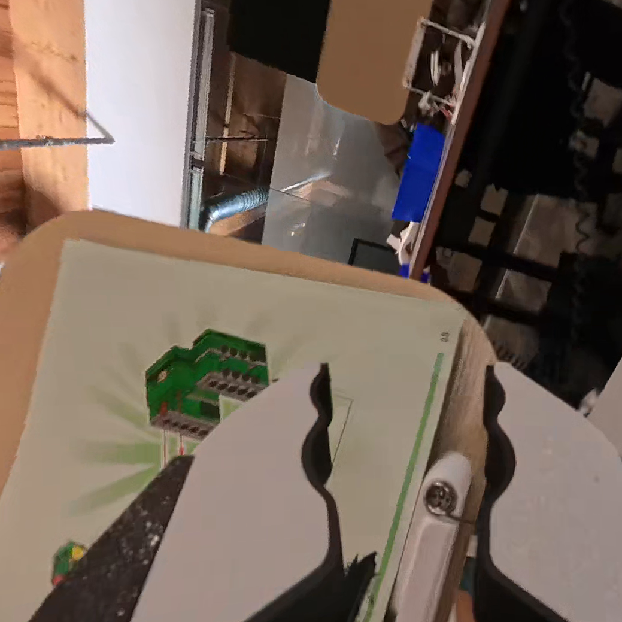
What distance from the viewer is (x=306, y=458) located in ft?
0.298

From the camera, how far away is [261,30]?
4.251 feet

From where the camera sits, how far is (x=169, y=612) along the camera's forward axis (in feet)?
0.208

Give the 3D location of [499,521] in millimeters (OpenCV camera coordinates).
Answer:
(30, 34, 69)

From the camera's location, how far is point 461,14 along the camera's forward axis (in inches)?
68.46

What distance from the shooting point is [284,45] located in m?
1.326

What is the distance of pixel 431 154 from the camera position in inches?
65.02

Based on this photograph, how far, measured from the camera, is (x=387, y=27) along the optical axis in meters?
1.325

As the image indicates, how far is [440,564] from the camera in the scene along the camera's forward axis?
14.1 centimetres

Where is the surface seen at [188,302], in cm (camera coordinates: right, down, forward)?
(-4.8, 0.0, 21.9)

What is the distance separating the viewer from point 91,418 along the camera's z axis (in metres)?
0.219

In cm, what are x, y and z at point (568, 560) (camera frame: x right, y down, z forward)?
(3.8, 3.7, 6.0)
